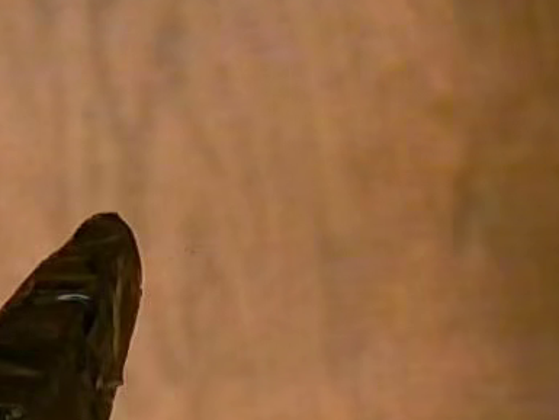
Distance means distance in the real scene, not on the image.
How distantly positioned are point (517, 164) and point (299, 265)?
0.335ft

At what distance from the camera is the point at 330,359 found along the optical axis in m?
0.429

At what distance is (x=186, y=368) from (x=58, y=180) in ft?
0.335

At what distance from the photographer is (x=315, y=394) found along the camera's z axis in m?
0.438

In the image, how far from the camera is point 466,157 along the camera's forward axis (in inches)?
15.25

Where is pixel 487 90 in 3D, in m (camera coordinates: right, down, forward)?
(0.084, -0.047, 0.374)

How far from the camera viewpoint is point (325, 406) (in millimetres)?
440

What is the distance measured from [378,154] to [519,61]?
0.220ft

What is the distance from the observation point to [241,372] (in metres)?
0.429

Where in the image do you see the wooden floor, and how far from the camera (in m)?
(350, 157), 0.386 m

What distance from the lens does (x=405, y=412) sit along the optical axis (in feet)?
1.459

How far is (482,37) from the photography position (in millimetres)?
365

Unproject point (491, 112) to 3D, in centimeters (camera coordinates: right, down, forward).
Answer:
(8.7, -3.9, 37.8)

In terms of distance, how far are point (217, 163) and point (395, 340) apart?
11.8 cm

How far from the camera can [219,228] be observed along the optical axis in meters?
0.398
